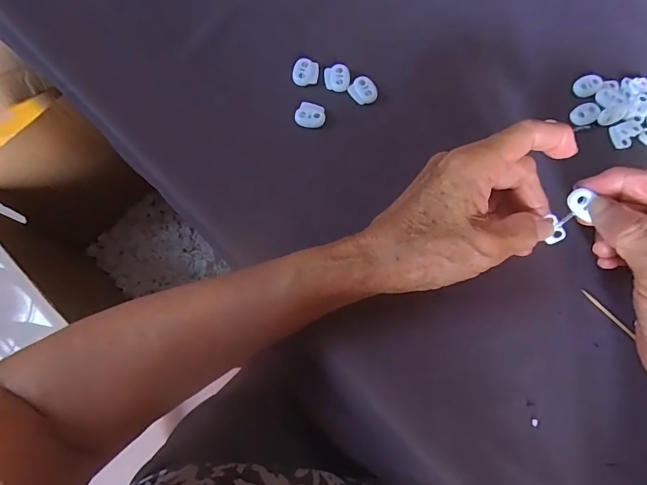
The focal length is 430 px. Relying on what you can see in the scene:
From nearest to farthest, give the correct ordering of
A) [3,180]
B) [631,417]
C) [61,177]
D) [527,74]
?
1. [631,417]
2. [527,74]
3. [3,180]
4. [61,177]

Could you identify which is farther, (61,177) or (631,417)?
(61,177)

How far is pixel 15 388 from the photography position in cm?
23.2

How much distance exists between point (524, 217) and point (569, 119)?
12.6 cm

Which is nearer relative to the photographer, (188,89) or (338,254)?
(338,254)

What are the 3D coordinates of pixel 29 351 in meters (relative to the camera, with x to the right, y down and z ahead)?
(-0.173, 0.064, 0.250)

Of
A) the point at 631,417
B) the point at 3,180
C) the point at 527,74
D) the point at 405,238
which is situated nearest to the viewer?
the point at 405,238

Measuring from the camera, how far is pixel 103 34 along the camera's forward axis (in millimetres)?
344

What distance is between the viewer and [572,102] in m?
0.32

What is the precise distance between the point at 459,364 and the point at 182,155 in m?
0.26

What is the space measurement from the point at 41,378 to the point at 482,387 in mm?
259

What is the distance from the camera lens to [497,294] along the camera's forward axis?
0.925 feet

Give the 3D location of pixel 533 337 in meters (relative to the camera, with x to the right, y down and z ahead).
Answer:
(0.138, 0.063, 0.280)

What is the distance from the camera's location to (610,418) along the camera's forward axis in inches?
10.54

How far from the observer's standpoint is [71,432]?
9.43 inches

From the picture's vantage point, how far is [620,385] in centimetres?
27.2

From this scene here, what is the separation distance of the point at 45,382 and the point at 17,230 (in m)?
0.55

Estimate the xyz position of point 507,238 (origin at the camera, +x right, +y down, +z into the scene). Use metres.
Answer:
(0.099, -0.002, 0.230)

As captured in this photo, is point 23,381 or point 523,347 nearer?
point 23,381

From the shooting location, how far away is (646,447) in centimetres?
26.0

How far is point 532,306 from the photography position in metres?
0.28

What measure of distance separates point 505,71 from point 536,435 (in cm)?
26.1

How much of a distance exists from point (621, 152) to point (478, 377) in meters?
0.20
